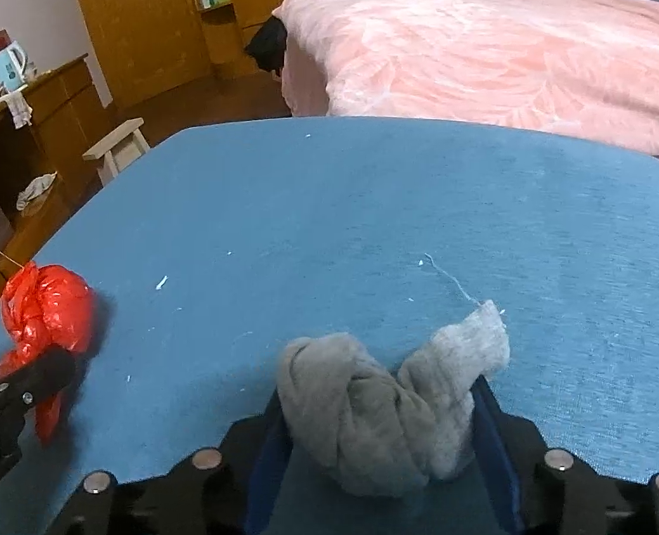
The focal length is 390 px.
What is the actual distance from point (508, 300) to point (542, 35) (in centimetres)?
46.8

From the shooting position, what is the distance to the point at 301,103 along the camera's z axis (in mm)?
1021

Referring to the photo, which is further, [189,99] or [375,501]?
[189,99]

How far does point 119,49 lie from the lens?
2649 mm

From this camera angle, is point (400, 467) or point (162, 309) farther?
point (162, 309)

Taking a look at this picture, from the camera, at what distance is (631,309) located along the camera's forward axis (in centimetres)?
13.1

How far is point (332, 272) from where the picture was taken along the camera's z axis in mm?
187

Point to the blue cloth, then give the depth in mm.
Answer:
(573, 257), 160 mm

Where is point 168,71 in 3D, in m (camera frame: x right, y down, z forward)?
(-1.457, -1.705, 2.895)

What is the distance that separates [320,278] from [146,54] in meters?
3.549

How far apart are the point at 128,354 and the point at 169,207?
13.3cm

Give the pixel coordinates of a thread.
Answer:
(449,277)

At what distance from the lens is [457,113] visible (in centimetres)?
35.9

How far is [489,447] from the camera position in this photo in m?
0.082

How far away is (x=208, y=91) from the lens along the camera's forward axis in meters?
2.572

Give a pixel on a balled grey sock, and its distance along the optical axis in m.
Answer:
[382, 414], 0.097 m

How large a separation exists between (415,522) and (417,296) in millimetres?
94

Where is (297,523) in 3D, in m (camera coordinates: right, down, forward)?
(-0.013, 0.083, 0.108)

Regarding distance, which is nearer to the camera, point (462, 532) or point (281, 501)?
point (462, 532)

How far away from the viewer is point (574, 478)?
5.9 cm
